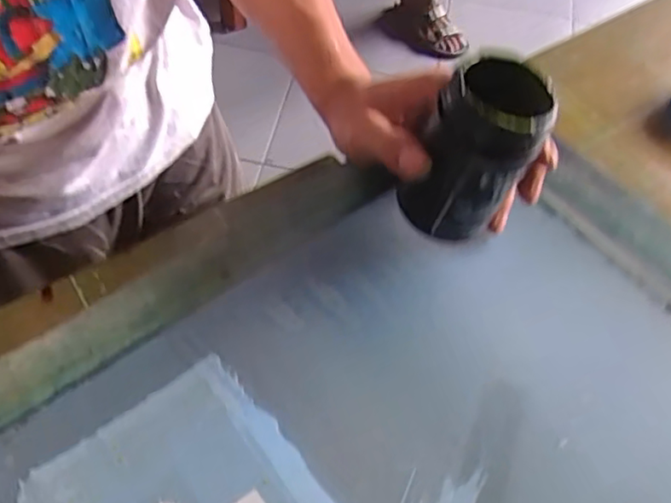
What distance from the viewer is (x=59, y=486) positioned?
313 millimetres

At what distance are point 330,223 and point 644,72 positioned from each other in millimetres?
331

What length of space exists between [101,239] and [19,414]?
0.992 ft

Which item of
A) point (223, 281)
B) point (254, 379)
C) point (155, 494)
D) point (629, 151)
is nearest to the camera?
point (155, 494)

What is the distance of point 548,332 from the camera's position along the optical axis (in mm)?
357

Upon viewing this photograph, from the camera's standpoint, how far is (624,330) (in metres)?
0.36

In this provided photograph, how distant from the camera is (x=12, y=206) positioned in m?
0.51

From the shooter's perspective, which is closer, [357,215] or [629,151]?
[357,215]

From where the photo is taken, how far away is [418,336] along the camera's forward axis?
0.36m

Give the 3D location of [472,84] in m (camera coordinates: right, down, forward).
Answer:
(0.066, -0.080, 0.298)

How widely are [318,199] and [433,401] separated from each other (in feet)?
0.52

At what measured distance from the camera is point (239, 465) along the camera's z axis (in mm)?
317

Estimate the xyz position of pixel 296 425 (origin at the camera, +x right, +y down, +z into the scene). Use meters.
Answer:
(-0.020, 0.091, 0.329)

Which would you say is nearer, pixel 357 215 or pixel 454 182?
pixel 454 182

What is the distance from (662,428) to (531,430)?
0.07 meters

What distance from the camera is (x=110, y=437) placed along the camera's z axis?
326 mm

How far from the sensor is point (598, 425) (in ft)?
1.07

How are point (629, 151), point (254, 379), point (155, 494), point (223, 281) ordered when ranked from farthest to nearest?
point (629, 151) > point (223, 281) > point (254, 379) > point (155, 494)

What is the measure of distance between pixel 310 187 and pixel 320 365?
0.14 m

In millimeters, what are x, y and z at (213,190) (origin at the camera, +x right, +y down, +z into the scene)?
(-126, -63, 656)

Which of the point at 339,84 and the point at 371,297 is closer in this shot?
the point at 371,297

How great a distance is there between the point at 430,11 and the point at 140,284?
163.4cm

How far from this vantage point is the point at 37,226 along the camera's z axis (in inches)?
21.35
